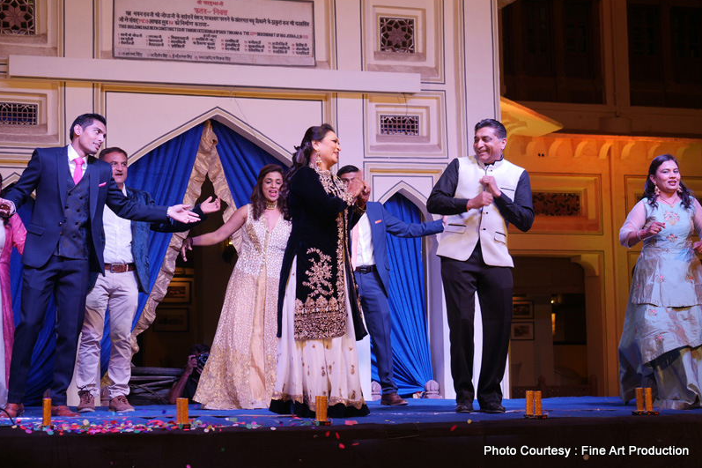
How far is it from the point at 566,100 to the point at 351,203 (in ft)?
27.1

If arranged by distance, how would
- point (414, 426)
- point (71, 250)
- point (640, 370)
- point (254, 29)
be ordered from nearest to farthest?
1. point (414, 426)
2. point (71, 250)
3. point (640, 370)
4. point (254, 29)

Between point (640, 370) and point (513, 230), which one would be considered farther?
point (513, 230)

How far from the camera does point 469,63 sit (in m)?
7.87

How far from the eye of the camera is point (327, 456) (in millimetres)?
3481

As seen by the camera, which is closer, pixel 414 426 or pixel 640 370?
pixel 414 426

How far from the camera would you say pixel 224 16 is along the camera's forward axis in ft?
24.5

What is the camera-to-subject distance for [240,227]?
6111mm

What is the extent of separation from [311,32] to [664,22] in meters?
6.85

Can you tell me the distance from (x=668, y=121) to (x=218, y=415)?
9.07m

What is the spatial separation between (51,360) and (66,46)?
260 centimetres

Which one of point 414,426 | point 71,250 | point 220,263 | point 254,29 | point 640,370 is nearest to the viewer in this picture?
point 414,426

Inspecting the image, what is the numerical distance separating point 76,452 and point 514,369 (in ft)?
35.4

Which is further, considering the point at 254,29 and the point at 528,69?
the point at 528,69

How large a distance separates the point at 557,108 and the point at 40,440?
373 inches

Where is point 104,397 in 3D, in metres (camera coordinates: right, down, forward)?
(-1.94, 1.28, 6.72)

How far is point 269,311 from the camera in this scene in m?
5.92

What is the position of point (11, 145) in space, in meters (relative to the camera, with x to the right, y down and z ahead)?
(-2.77, -0.72, 6.98)

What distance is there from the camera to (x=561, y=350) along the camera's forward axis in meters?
14.0

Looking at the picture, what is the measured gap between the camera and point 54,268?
180 inches

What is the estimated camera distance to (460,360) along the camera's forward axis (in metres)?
4.47

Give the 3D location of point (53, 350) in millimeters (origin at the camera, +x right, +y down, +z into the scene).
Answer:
(-2395, 935, 6884)

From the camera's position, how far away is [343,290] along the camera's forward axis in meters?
4.30
